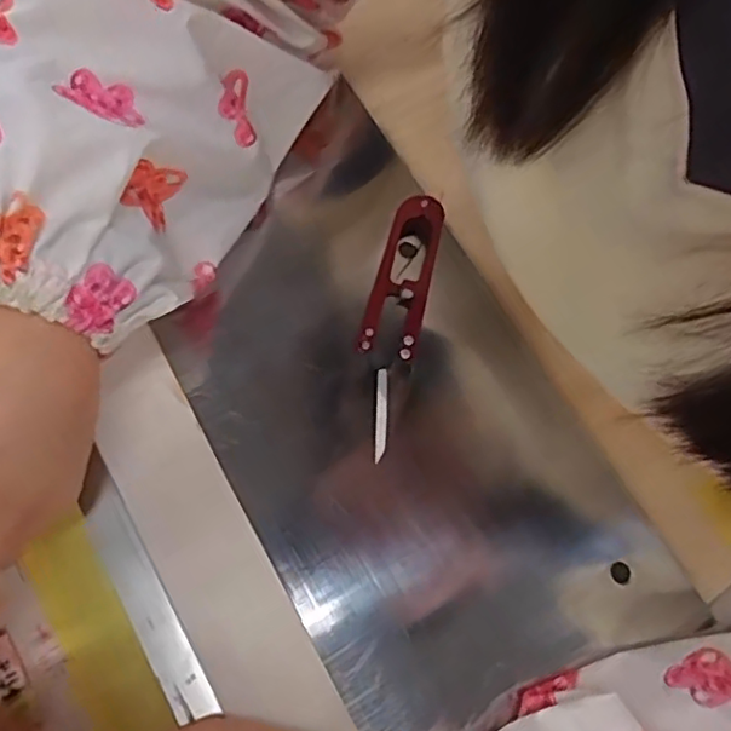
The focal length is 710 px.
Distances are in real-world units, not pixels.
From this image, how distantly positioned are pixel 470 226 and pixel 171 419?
16.6 cm

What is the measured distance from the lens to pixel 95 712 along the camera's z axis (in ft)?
0.779

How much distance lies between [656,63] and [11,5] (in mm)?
207

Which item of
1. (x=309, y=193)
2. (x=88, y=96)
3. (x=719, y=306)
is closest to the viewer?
(x=719, y=306)

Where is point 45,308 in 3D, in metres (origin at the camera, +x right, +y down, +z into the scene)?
(-0.098, -0.018, 0.217)

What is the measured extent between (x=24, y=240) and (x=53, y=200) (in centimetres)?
1.5

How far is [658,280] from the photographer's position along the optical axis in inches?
8.63

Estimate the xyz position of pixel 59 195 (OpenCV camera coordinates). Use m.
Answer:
(-0.093, -0.052, 0.217)

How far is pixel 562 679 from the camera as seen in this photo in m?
0.251

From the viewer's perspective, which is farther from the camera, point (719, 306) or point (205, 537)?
point (205, 537)

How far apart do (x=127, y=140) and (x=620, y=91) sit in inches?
5.95

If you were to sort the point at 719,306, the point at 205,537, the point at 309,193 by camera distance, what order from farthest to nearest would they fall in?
the point at 309,193, the point at 205,537, the point at 719,306

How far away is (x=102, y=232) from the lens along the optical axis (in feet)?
0.746

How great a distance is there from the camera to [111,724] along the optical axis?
0.236m

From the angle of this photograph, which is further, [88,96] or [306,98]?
[306,98]

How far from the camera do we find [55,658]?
244 mm

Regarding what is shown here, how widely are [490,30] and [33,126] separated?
0.468 ft

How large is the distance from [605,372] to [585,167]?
0.232ft

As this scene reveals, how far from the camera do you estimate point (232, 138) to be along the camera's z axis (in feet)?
0.900

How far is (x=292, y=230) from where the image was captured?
425mm

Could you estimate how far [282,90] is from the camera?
0.975ft

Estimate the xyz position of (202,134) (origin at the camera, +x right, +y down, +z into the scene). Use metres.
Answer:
(-0.060, -0.086, 0.264)

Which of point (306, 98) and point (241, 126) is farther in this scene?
point (306, 98)
